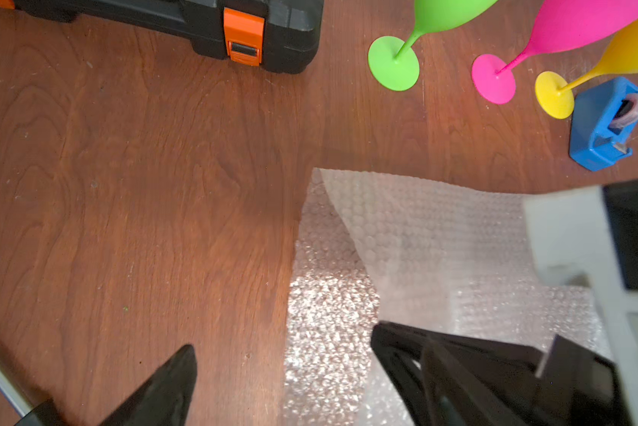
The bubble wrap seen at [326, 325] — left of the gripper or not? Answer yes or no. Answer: no
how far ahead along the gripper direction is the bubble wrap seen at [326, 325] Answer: 0.116 meters
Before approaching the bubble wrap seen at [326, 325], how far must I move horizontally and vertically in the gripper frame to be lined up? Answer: 0.014 meters to the right, 0.132 meters down
